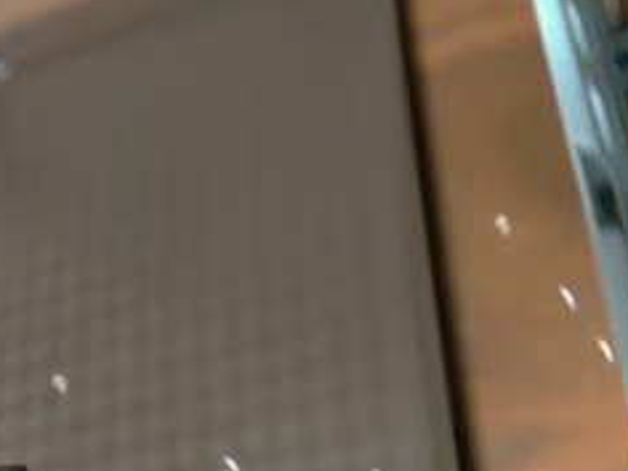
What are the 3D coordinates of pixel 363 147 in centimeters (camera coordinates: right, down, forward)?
(2.5, -4.2, 42.0)

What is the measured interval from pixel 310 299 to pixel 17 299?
0.181 m

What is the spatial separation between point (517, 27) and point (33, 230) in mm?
287

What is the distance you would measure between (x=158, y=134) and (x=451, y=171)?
0.577ft

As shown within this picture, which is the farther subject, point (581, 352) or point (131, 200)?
point (131, 200)

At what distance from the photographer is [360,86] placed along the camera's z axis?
0.434 meters

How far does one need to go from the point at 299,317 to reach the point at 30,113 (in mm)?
240

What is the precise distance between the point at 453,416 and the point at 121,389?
172mm

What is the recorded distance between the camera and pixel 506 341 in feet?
1.158

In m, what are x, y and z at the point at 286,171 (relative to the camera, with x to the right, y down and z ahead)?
(-0.012, -0.032, 0.438)

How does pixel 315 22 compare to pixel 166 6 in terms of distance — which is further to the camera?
pixel 166 6

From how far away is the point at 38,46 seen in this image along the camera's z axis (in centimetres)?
56.5

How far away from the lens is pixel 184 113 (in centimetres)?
48.6

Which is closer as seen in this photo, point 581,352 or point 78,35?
point 581,352

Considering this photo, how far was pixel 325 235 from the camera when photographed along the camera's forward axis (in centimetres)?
41.3

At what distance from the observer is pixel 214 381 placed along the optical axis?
416 millimetres

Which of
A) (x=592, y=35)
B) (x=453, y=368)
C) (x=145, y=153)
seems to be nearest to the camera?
(x=592, y=35)

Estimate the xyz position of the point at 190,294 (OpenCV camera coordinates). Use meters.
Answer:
(-0.058, 0.028, 0.441)

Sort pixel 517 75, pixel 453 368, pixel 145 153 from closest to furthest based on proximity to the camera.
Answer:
pixel 453 368 < pixel 517 75 < pixel 145 153

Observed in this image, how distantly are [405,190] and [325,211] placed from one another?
4.2 cm

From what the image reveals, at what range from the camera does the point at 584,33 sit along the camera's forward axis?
31.0cm

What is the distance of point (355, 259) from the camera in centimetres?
40.1

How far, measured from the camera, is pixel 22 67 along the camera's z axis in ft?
1.862
